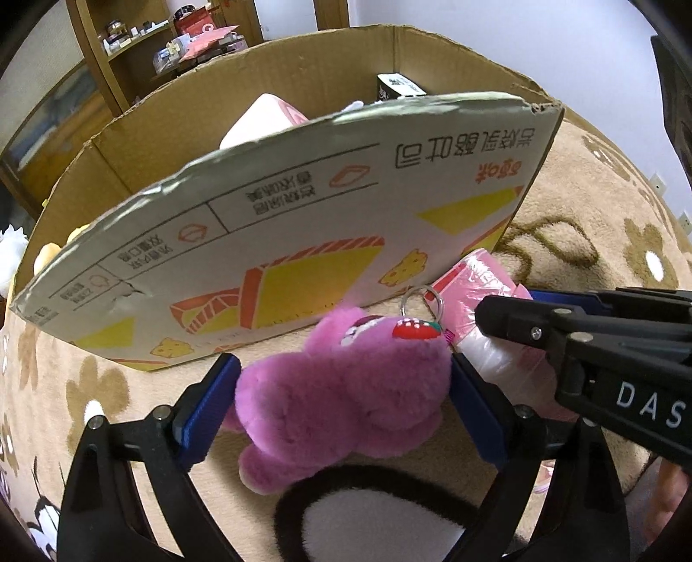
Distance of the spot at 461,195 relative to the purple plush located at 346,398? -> 82 mm
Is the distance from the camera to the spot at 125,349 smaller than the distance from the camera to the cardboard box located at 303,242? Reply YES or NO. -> NO
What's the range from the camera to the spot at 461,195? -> 83 mm
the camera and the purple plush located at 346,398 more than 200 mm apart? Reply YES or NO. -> NO
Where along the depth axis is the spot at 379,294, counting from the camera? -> 133 mm
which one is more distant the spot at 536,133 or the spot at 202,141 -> The spot at 202,141
